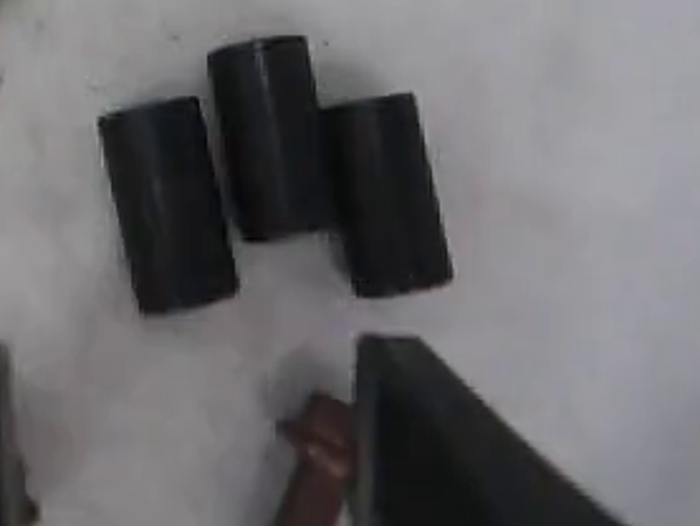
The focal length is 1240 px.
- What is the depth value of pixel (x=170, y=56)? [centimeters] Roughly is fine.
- 22 cm
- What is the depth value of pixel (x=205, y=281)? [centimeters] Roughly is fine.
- 21 cm
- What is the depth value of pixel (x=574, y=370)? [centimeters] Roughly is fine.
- 25 cm
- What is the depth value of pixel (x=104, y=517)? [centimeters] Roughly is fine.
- 21 cm
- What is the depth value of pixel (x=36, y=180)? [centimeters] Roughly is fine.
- 21 cm
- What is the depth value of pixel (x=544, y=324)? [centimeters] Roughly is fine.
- 25 cm
